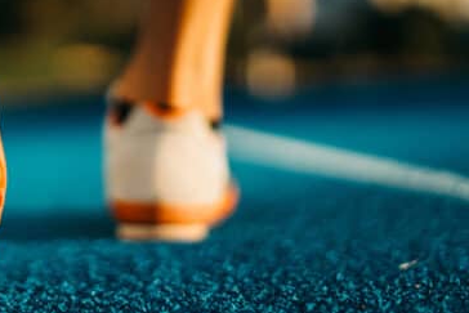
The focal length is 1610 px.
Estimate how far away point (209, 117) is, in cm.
106.5
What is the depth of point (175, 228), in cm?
103.5
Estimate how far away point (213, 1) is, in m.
1.058
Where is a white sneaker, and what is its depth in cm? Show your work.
Pixel: (165, 173)
Edge pixels: (116, 101), (206, 235)
Span in pixels = √((206 - 116)² + (235 - 101)²) = 161 px
Actual span ≈ 10.4 cm
Depth = focal length × actual span / span in pixels = 1610 × 10.4 / 161 = 104.0 cm
